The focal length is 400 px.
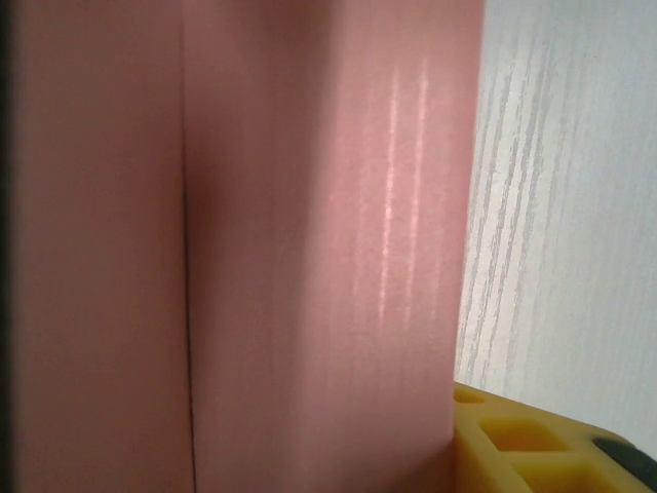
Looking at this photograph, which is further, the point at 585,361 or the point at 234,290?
the point at 585,361

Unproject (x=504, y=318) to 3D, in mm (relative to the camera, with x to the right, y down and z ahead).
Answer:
(75, 30, 168)

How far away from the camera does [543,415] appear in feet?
0.234

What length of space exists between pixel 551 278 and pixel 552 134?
5.8 centimetres

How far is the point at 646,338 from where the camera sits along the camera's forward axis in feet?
0.561

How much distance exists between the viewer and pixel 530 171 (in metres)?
0.159

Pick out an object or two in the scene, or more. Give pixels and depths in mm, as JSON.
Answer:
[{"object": "pink wall", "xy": [309, 258], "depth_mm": 54}]

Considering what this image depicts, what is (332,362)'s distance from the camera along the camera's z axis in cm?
5.7

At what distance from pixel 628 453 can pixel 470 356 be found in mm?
112

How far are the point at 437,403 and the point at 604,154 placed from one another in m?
0.150

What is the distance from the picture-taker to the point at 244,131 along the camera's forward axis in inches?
2.14

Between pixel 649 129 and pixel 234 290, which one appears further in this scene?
pixel 649 129

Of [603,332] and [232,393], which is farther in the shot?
[603,332]

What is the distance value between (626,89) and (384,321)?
16.5 cm

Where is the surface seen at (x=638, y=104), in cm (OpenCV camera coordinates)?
(12.4, -5.6, 15.8)

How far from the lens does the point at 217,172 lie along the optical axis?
0.056 m

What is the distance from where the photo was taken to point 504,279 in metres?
0.165

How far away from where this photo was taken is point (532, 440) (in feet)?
0.226
